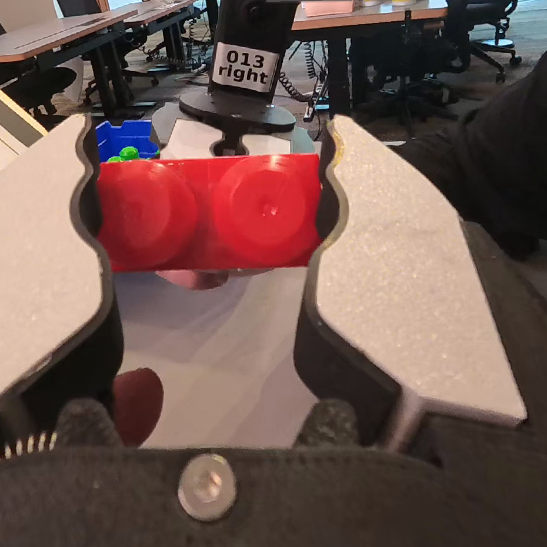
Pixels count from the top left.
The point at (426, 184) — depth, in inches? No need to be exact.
4 inches
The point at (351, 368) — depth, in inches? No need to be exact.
3 inches
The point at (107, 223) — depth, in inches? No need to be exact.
4 inches
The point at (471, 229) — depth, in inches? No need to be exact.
4 inches
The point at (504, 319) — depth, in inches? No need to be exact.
3 inches
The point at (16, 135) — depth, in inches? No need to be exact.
16 inches
